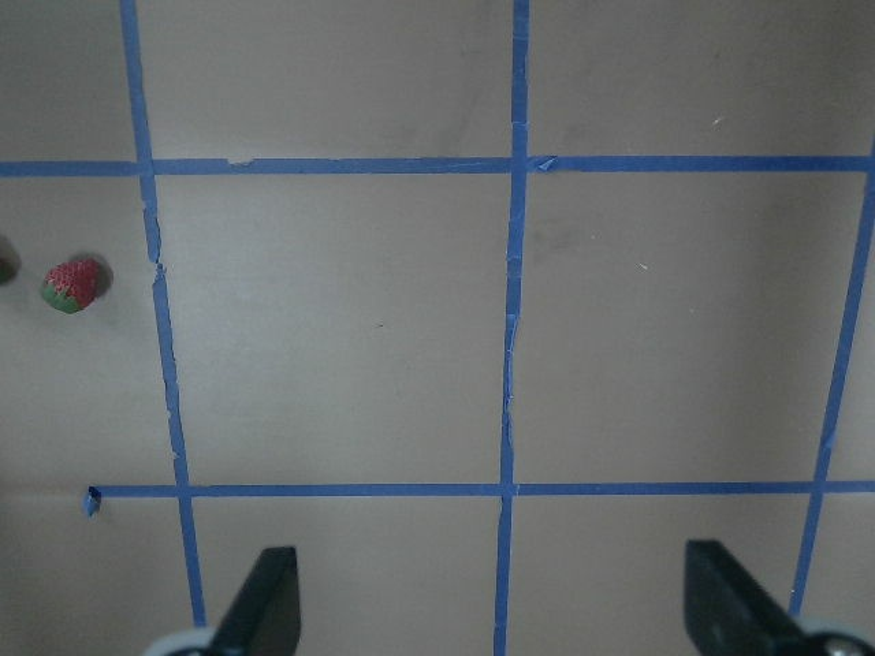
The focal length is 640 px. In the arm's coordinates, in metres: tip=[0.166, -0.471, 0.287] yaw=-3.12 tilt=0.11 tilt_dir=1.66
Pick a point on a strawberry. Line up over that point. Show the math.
Strawberry: pixel (71, 283)
Where the gripper would land: (457, 326)
Error right in the image ≈ -0.246 m
Error up in the image ≈ 0.039 m
Image right, in the arm's axes = (cos(yaw), sin(yaw)) = (cos(-3.12), sin(-3.12)) = (-1.000, -0.022)
Image up, in the arm's axes = (-sin(yaw), cos(yaw)) = (0.022, -1.000)
Move = error right · image right + error up · image up = -0.246 · (-1.000, -0.022) + 0.039 · (0.022, -1.000) = (0.247, -0.034) m
Goal = tip + move = (0.166, -0.471) + (0.247, -0.034) = (0.413, -0.505) m
Length of the move = √(0.247² + (-0.034)²) = 0.249 m
Lined up before the move (within 0.02 m)? 0.249 ≥ 0.02, so no
